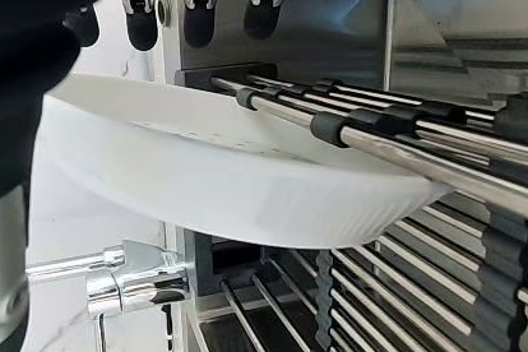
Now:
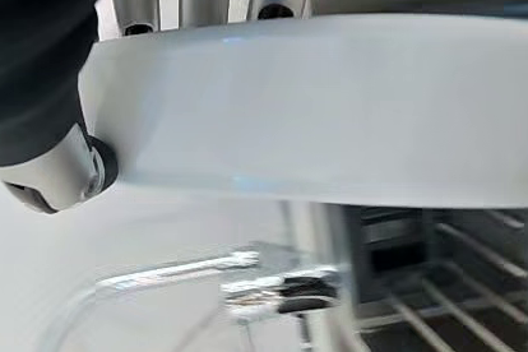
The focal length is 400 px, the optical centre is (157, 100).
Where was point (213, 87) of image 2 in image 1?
hidden
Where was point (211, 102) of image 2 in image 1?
hidden
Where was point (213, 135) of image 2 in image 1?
hidden
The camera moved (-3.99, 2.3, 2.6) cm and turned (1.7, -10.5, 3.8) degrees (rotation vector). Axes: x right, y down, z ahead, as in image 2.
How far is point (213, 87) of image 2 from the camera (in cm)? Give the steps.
Same point in image 1: hidden, so can't triangulate
Depth by eye ≈ 11.7 cm
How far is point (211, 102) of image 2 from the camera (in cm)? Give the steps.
Same point in image 1: hidden, so can't triangulate
Depth by eye ≈ 12.0 cm
